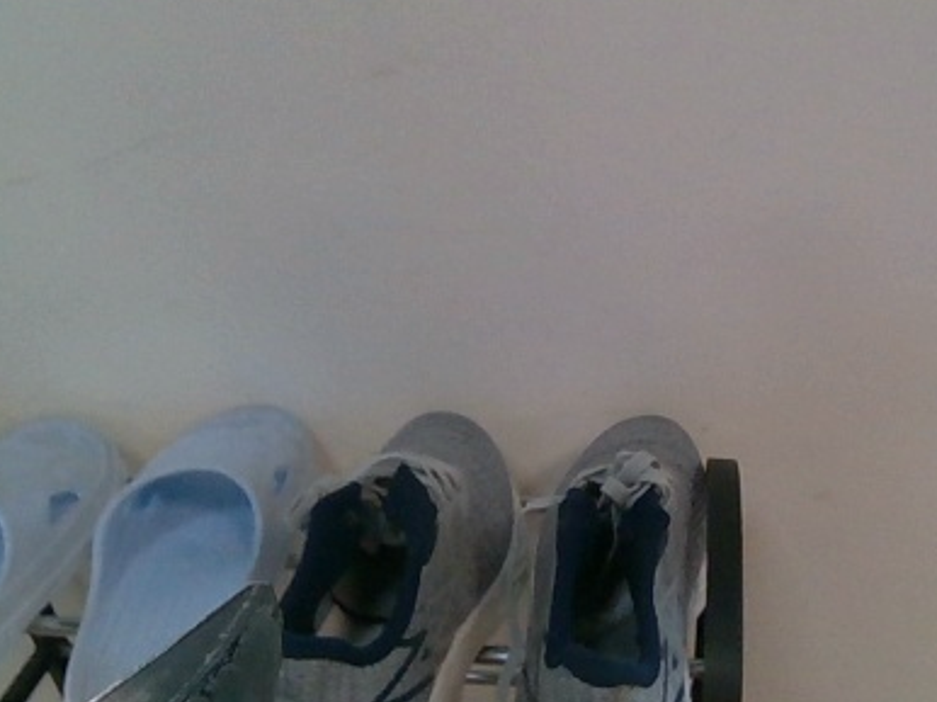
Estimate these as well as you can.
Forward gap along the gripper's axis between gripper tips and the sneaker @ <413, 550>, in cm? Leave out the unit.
26.3
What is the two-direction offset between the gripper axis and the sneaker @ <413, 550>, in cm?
left: 9.4, then down: 20.2
